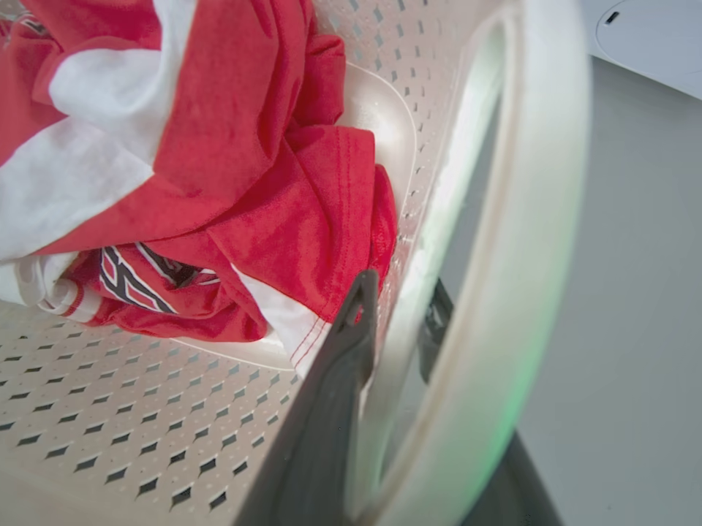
> From where this photo was taken, how far away is the point at (101,286)?
Estimated at 207 millimetres.
> From where this photo was taken, how far away is the point at (240,257)?
Estimated at 182 millimetres.
> From where this photo was taken, how far away is the point at (197,380)?
Estimated at 205 millimetres.
> From where this photo was taken, how far away is the point at (105,262)?
Estimated at 198 millimetres.
